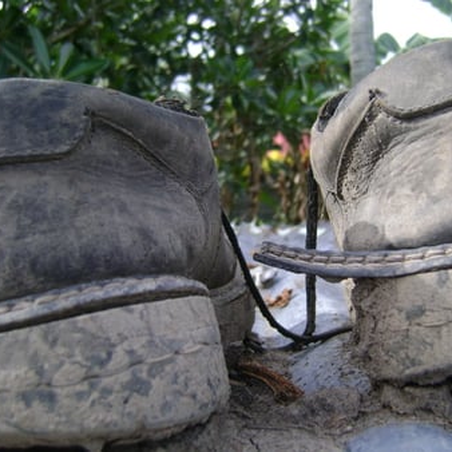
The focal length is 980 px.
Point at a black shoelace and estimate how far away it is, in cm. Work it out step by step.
Pixel: (308, 277)
Edges: (298, 347), (308, 171)
Apparent size = √((308 − 298)² + (347 − 171)²) = 176 px
Real size ≈ 7.3 cm
Distance = focal length × real size / apparent size = 980 × 7.3 / 176 = 40.6 cm
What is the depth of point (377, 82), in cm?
33.6
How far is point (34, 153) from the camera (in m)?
0.29
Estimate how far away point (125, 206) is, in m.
0.30
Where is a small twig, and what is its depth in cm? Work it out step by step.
Pixel: (272, 381)
Edges: (238, 363), (298, 397)
Apparent size = √((298 − 238)² + (397 − 363)²) = 69 px
Real size ≈ 2.5 cm
Distance = focal length × real size / apparent size = 980 × 2.5 / 69 = 35.5 cm
